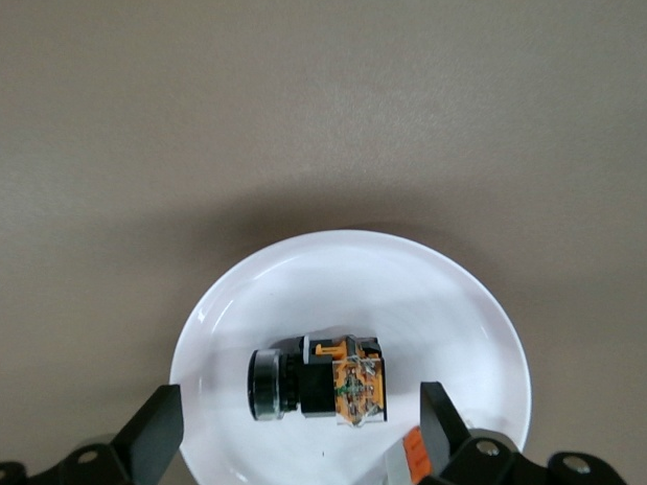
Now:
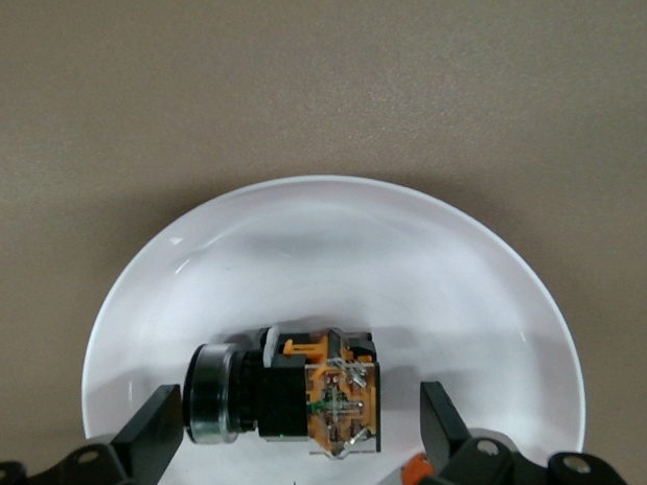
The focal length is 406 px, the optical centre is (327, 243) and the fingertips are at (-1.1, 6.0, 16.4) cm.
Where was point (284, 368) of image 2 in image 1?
[317, 364]
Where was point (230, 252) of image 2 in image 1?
[272, 282]
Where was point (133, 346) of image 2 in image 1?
[204, 352]
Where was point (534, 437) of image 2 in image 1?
[499, 410]
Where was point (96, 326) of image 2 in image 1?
[181, 338]
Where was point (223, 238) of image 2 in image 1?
[267, 273]
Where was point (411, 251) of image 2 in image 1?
[403, 277]
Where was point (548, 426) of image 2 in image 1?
[508, 403]
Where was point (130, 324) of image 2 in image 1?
[202, 336]
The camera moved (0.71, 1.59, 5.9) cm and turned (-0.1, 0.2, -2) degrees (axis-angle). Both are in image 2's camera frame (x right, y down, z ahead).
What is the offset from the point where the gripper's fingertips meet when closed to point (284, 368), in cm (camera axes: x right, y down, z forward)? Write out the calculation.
Same point in image 1: (317, 364)
Lens distortion: small
Corrected for the turn = (317, 364) rotated by (0.1, -0.2, 2) degrees = (311, 363)
Shift in x = 311 - 284 = 27 px
Pixels from centre = 311 - 327 = -16 px
Depth = (focal length · move right - pixels from centre · move ahead) / shift = (406 · 0.71 - (-16) · 5.9) / 27 = (288.26 - (-94.4)) / 27 = 382.66 / 27 = 14.2 cm
Right of the camera = (x - centre x) · depth / focal length = (284 - 327) · 14.2 / 406 = -1.5 cm
Down from the camera = (y - centre y) · depth / focal length = (368 - 243) · 14.2 / 406 = 4.4 cm
From the fingertips = (right, down, depth) - fingertips = (-1.5, 4.4, 14.2) - (-1.1, 6.0, 16.4) = (-0.4, -1.6, -2.2) cm
Is that point where the fingertips would close? no
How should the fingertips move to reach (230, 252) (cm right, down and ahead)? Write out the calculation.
Same point in image 1: (272, 282)
Lens distortion: small
Corrected for the turn = (272, 282) rotated by (0.1, -0.2, 2) degrees = (269, 279)
Shift in x = 269 - 230 = 39 px
Pixels from centre = 269 - 327 = -58 px
Depth = (focal length · move right - pixels from centre · move ahead) / shift = (406 · 0.71 - (-58) · 5.9) / 39 = (288.26 - (-342.2)) / 39 = 630.46 / 39 = 16.2 cm
Right of the camera = (x - centre x) · depth / focal length = (230 - 327) · 16.2 / 406 = -3.9 cm
Down from the camera = (y - centre y) · depth / focal length = (252 - 243) · 16.2 / 406 = 0.4 cm
From the fingertips = (right, down, depth) - fingertips = (-3.9, 0.4, 16.2) - (-1.1, 6.0, 16.4) = (-2.8, -5.6, -0.2) cm
Is that point where the fingertips would close? no
